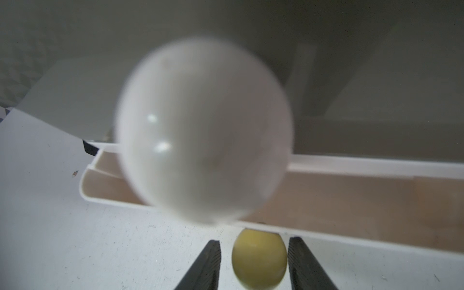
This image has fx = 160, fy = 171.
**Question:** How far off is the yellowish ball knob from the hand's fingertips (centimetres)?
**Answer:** 1.5 cm.

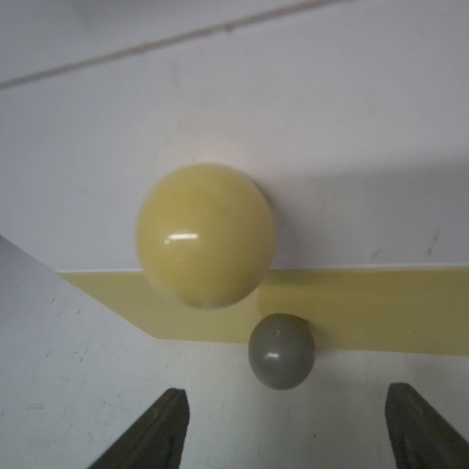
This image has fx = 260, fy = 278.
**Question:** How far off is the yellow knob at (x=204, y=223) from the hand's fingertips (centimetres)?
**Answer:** 7.2 cm.

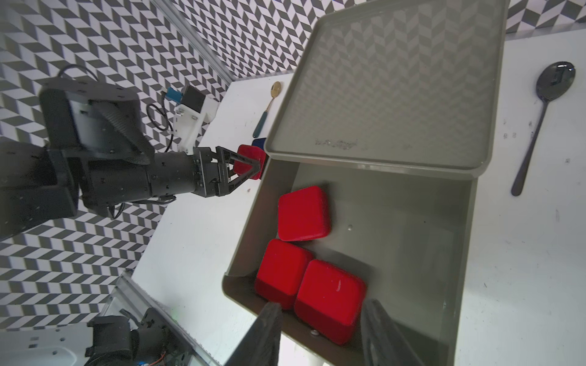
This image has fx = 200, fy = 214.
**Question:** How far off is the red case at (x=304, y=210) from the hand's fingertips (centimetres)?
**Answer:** 13.4 cm.

